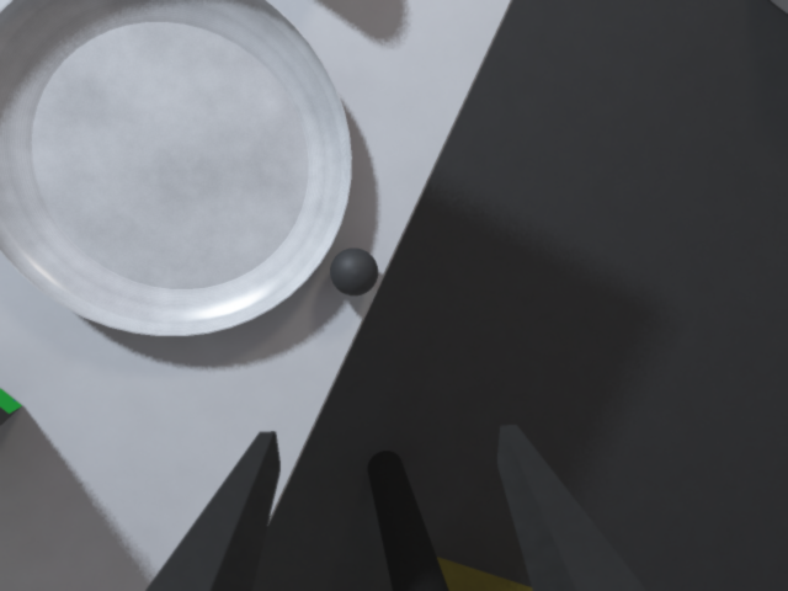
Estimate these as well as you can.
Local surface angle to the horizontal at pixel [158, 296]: 21 deg
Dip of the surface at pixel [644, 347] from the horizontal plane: 0 deg
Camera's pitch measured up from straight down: 12 deg
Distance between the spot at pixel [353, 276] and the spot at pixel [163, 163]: 172 millimetres
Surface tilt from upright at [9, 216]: 58 deg
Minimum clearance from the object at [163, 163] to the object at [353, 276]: 9 millimetres
